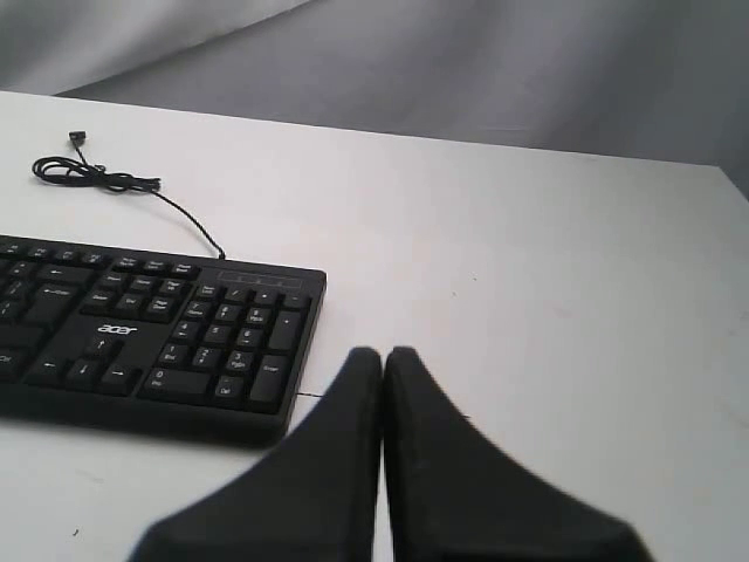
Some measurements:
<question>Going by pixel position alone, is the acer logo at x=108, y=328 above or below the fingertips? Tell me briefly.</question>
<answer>In the shot, the acer logo at x=108, y=328 is above the fingertips.</answer>
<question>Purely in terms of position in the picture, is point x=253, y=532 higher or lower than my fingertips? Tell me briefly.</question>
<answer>In the picture, point x=253, y=532 appears lower than the fingertips.</answer>
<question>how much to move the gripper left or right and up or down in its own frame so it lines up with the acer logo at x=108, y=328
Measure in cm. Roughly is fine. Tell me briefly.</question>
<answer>Shift 16 centimeters to the left and 9 centimeters down.</answer>
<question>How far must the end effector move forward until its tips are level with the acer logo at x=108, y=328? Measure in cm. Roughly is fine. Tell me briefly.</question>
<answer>Something like 21 centimeters.</answer>
